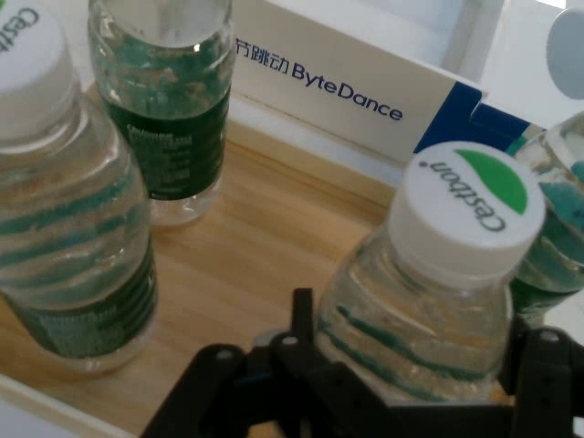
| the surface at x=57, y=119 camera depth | 13.8 centimeters |
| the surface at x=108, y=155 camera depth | 16.3 centimeters |
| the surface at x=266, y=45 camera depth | 33.7 centimeters |
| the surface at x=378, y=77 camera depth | 32.6 centimeters |
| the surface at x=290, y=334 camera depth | 13.9 centimeters |
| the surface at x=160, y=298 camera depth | 28.8 centimeters |
